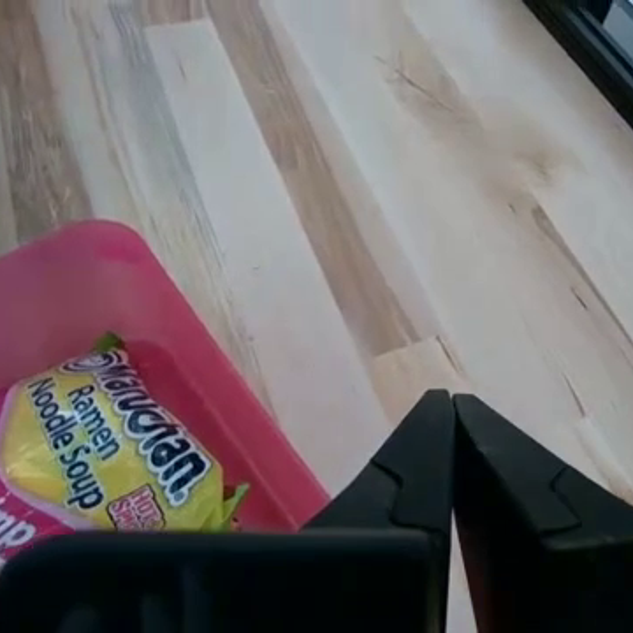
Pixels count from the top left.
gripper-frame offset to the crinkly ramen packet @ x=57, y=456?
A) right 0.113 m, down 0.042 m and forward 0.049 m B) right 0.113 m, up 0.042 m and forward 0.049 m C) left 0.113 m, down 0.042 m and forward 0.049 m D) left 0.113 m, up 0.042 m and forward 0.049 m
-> C) left 0.113 m, down 0.042 m and forward 0.049 m
